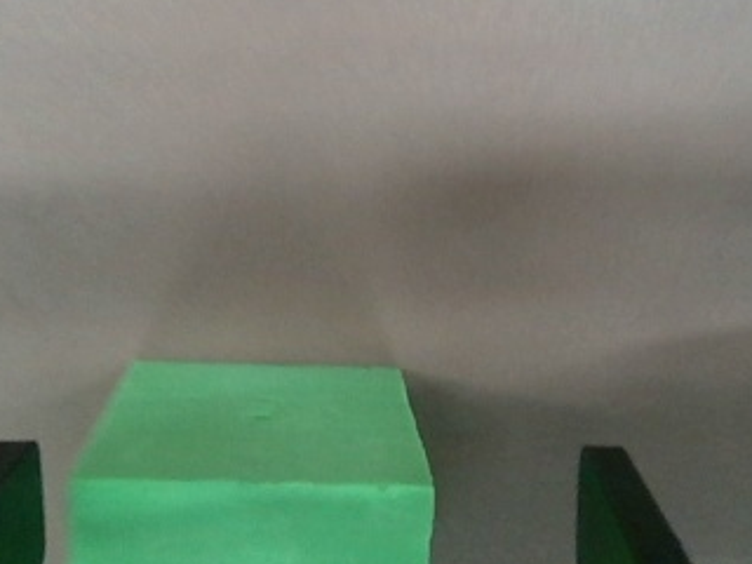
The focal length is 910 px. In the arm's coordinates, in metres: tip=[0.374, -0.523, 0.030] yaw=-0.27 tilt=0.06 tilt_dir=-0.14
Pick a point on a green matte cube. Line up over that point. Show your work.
Green matte cube: pixel (254, 544)
Spot straight below the gripper: (309, 497)
Offset right in the image ≈ -0.008 m
Offset up in the image ≈ 0.003 m
Image right, in the arm's axes = (cos(yaw), sin(yaw)) = (cos(-0.27), sin(-0.27)) = (0.964, -0.267)
Image up, in the arm's axes = (-sin(yaw), cos(yaw)) = (0.267, 0.964)
Move = offset right × image right + offset up × image up = -0.008 × (0.964, -0.267) + 0.003 × (0.267, 0.964) = (-0.007, 0.005) m
New position = tip + move = (0.374, -0.523) + (-0.007, 0.005) = (0.367, -0.518) m
Distance to move = √((-0.007)² + 0.005²) = 0.009 m
Lined up already (within 0.02 m)? 0.009 < 0.02, so yes
